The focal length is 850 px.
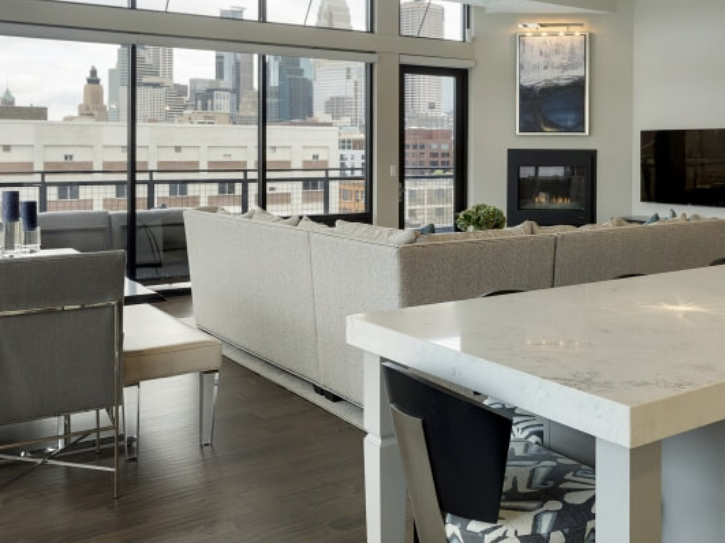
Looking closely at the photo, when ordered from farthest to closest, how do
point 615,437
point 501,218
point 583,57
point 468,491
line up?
point 583,57
point 501,218
point 468,491
point 615,437

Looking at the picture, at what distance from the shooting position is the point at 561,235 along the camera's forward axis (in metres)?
4.08

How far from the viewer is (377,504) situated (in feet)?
6.95

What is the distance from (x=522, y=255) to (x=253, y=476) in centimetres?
150

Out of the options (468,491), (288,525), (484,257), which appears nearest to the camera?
(468,491)

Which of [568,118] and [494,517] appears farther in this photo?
[568,118]

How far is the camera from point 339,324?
4.12 m

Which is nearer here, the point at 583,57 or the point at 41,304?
the point at 41,304

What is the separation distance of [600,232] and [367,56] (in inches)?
184

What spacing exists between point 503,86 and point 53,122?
433 cm

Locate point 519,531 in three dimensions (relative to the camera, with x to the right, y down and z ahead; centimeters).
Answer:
(30, 48, 163)

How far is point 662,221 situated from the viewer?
4.53 metres

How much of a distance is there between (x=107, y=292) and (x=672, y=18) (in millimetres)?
6737

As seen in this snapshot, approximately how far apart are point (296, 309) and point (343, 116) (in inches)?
170

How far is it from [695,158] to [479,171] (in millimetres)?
2271

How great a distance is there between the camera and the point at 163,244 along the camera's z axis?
25.7 ft

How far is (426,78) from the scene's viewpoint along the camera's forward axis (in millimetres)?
8846

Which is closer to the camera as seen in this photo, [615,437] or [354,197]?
[615,437]

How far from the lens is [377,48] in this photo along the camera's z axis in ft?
27.2

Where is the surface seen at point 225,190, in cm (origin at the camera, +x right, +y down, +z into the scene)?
(-120, -76, 803)

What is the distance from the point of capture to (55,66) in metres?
7.14

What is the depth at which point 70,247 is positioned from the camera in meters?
7.53

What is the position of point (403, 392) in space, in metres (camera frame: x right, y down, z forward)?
(0.09, 0.22, 1.66)
